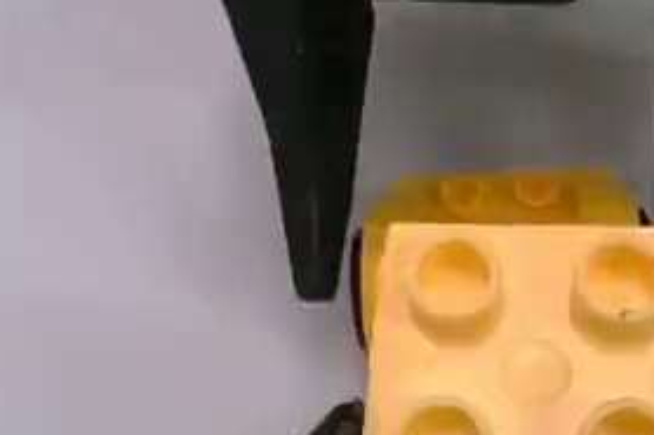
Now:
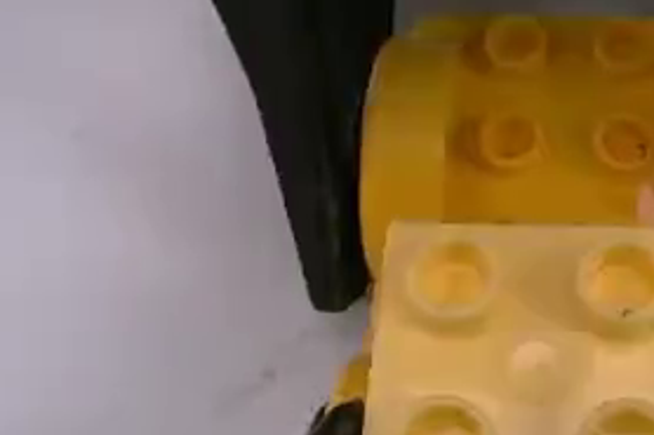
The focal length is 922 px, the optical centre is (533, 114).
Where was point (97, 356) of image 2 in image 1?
[235, 394]
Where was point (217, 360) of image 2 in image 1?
[316, 413]
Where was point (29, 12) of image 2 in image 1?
[229, 139]
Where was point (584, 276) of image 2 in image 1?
moved
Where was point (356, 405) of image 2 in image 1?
on the gripper
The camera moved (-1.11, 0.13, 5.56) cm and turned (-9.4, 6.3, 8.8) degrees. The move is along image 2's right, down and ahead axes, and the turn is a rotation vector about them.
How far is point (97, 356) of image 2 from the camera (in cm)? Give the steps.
Match in image 1: (235, 394)
Lens distortion: small
Without the rotation = (235, 394) rotated by (9.4, -6.3, -8.8) degrees = (169, 293)
Disparity in x = 169 − 97 = 72 px
Pixels from centre = 169 − 533 = -364 px
Depth = (focal length × move right − pixels from centre × move ahead) ÷ disparity = (922 × (-1.11) − (-364) × 5.56) ÷ 72 = (-1023.42 − (-2023.84)) ÷ 72 = 1000.42 ÷ 72 = 13.9 cm
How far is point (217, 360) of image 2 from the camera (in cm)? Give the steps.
Match in image 1: (316, 413)
Lens distortion: small
Without the rotation = (316, 413) rotated by (9.4, -6.3, -8.8) degrees = (254, 296)
Disparity in y = 296 − 360 = -64 px
Pixels from centre = 296 − 114 = 182 px
Depth = (focal length × move down − pixels from centre × move ahead) ÷ disparity = (922 × 0.13 − 182 × 5.56) ÷ (-64) = (119.86 − 1011.92) ÷ (-64) = -892.06 ÷ (-64) = 13.9 cm
